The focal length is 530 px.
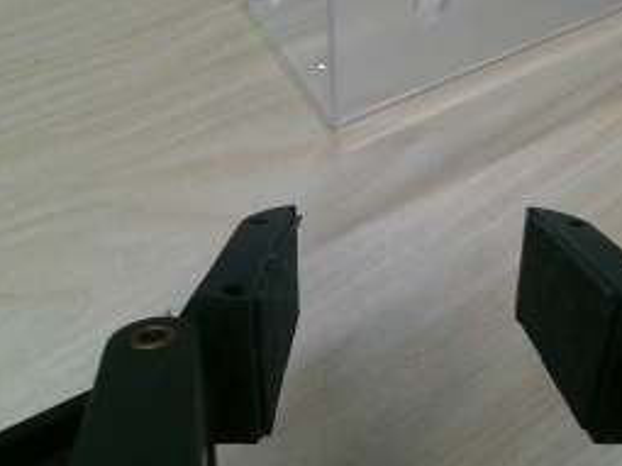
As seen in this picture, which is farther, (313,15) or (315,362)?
(313,15)

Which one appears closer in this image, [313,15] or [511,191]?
[511,191]

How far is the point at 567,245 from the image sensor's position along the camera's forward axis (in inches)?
3.25

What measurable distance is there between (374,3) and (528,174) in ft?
0.202

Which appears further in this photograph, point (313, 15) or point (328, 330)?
point (313, 15)

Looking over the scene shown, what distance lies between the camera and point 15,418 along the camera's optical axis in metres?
0.120

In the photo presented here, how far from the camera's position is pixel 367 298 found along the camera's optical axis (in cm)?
12.7

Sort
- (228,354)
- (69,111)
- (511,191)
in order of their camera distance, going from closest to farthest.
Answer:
1. (228,354)
2. (511,191)
3. (69,111)

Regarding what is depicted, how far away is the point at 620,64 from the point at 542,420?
11.9cm

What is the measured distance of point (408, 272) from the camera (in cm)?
13.0

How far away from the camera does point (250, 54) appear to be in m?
0.170

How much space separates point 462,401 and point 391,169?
6.5 centimetres

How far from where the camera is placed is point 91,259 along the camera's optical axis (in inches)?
5.41

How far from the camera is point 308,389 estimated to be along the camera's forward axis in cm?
11.7

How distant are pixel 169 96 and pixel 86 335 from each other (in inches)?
2.90

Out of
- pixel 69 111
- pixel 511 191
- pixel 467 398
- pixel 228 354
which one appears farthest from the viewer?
pixel 69 111

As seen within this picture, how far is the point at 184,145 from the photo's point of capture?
0.153m

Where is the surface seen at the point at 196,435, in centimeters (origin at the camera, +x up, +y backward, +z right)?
(-2.1, -5.7, -1.2)

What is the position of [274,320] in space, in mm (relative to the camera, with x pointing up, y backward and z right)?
(-14, -84, -5)

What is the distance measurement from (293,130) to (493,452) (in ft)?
0.325

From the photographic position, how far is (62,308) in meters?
0.132

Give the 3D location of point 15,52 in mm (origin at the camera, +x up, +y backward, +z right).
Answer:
(55, -175, -89)

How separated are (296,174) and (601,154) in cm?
8.7
